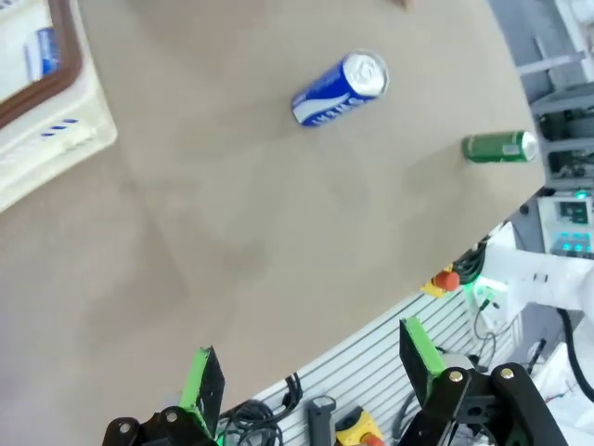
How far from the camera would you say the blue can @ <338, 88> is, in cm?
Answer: 30.7 centimeters.
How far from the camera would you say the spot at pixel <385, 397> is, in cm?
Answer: 64.8 centimeters.
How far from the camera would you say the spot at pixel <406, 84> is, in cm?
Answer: 48.1 centimeters.
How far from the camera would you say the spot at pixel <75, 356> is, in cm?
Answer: 30.6 centimeters.
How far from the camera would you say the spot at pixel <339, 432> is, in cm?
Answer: 57.7 centimeters.
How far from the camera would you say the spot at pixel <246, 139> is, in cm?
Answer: 38.1 centimeters.
